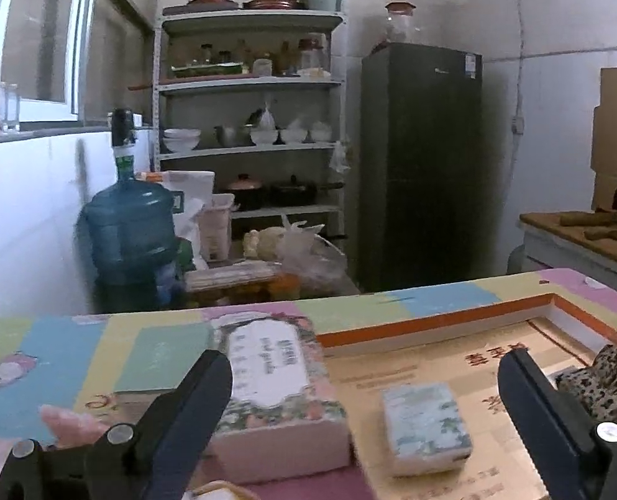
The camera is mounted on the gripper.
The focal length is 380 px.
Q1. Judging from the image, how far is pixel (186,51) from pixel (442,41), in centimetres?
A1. Roughly 168.6 centimetres.

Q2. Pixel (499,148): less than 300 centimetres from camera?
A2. Yes.

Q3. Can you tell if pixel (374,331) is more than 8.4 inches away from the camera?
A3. Yes.

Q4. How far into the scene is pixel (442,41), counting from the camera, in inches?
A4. Roughly 88.0 inches.

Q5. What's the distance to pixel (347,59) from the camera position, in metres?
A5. Roughly 2.153 metres.

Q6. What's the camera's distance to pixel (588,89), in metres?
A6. Roughly 1.269 metres.

